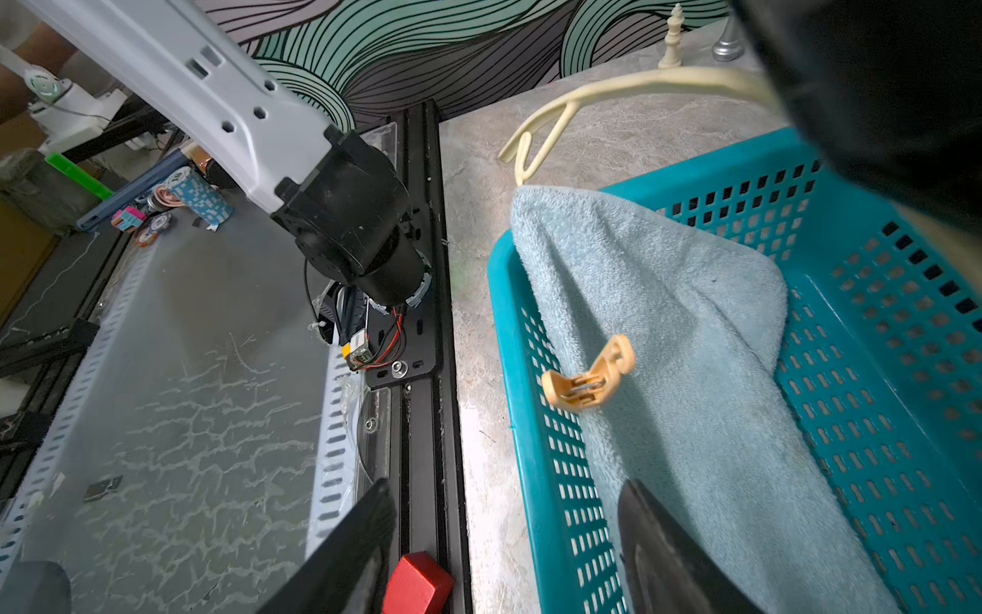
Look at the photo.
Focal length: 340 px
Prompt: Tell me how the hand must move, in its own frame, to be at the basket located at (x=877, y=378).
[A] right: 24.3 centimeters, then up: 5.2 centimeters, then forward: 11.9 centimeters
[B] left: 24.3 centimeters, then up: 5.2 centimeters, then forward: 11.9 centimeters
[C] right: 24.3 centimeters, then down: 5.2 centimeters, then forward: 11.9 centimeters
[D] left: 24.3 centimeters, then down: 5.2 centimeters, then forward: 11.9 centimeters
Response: [C]

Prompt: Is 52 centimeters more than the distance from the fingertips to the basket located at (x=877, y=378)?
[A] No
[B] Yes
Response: [B]

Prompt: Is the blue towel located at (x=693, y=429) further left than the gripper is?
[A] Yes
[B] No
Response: [B]

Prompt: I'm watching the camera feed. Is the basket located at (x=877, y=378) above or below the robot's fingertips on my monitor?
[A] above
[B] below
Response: [A]

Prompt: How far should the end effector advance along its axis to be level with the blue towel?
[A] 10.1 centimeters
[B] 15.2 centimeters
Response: [A]

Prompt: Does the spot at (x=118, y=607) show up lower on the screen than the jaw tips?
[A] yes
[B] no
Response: [A]

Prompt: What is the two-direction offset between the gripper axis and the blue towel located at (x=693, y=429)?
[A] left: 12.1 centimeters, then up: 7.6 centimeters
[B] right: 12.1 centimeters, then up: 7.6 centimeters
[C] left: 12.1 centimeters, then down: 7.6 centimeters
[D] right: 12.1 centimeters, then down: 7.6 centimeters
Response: [D]

